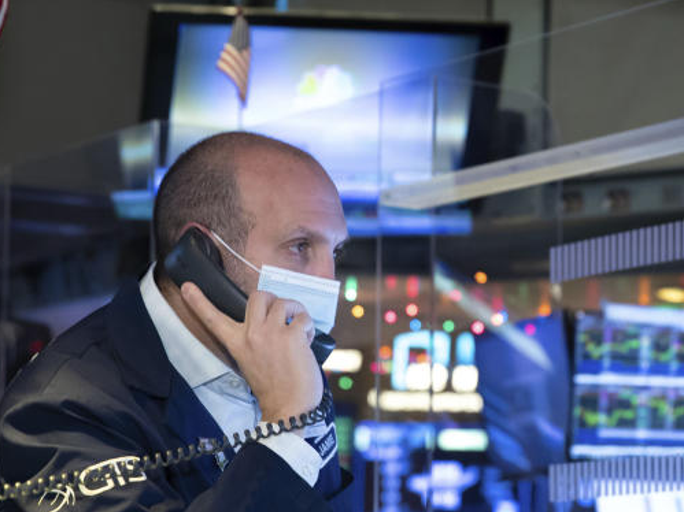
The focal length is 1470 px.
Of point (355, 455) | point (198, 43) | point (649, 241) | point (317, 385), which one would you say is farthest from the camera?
point (198, 43)

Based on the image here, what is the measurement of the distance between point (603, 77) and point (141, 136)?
1.46 m

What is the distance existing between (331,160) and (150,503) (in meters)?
1.89

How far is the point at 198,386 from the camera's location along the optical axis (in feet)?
6.56

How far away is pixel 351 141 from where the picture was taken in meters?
3.71

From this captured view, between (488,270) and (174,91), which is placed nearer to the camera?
(488,270)

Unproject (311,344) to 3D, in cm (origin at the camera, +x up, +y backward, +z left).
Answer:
(-13, -213, 4)

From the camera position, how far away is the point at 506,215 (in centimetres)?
337

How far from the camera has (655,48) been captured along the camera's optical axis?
10.3 feet

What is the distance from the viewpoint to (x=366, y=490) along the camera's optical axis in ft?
11.1

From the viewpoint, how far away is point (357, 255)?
324 cm

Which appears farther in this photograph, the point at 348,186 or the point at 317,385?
the point at 348,186

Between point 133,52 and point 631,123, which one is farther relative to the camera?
point 133,52

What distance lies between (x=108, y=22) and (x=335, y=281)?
13.4 feet

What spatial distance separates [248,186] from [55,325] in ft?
8.41

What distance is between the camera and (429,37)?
5.39 metres

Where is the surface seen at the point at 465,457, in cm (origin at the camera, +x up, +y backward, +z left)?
(-47, -335, -28)

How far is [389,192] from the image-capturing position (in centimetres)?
347

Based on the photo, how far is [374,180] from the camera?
349cm

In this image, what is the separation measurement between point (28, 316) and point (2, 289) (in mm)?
122

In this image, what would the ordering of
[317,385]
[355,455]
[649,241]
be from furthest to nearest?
[355,455] → [649,241] → [317,385]

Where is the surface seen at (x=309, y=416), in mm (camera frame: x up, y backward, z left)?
(-200, -1821, 41)

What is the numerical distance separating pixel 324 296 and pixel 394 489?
1.23 metres
